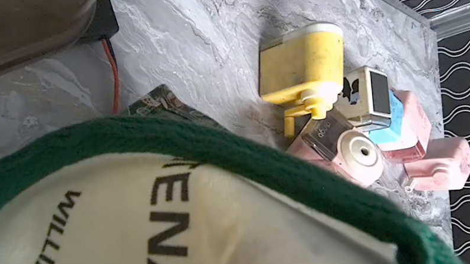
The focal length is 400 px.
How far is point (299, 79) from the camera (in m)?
0.396
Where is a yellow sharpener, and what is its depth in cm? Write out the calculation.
Location: (300, 58)
Edges: (259, 80), (342, 80)
Apparent span = 342 - 259 = 83 px
True span ≈ 8.6 cm
Distance = focal length * true span / apparent span = 400 * 8.6 / 83 = 41.4 cm
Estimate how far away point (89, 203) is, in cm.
13.9
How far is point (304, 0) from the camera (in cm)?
50.1
